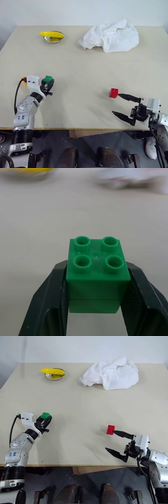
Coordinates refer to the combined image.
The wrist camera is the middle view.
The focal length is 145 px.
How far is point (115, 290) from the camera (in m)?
0.074
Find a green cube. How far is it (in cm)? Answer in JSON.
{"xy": [97, 273], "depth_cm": 7.2}
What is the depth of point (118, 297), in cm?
7.8
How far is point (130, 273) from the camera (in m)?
0.074
